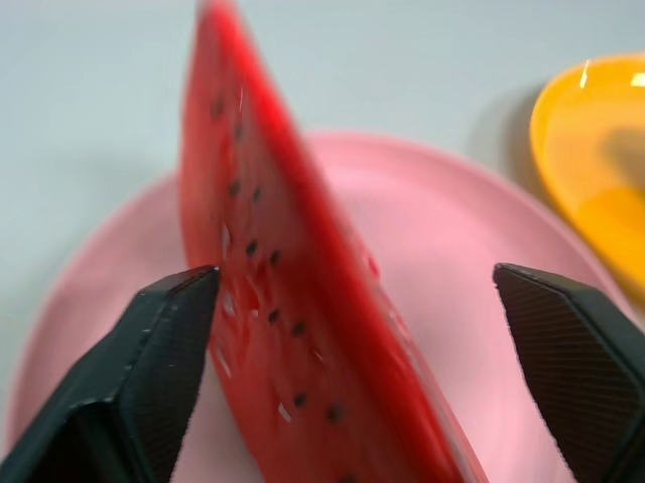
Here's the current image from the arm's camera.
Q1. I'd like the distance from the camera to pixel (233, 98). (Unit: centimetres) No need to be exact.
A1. 9 centimetres

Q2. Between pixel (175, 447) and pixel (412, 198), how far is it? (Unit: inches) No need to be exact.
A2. 6 inches

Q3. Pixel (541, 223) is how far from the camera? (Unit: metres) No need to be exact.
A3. 0.16 metres

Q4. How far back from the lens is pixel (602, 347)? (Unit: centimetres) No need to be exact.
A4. 6 centimetres

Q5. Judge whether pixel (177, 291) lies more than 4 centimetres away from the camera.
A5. Yes

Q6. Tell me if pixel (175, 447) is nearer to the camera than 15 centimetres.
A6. Yes

